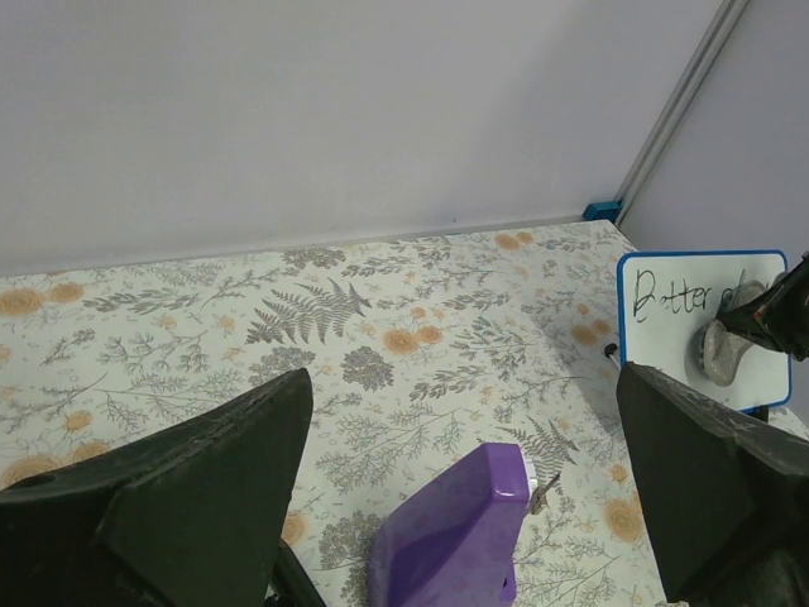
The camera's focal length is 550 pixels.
Does the purple holder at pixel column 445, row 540 appear on the right-hand side relative to the gripper?
[A] Yes [B] No
Answer: B
tcp to the purple holder along the approach axis, how far
[A] 0.007 meters [B] 0.031 meters [C] 0.015 meters
Answer: B
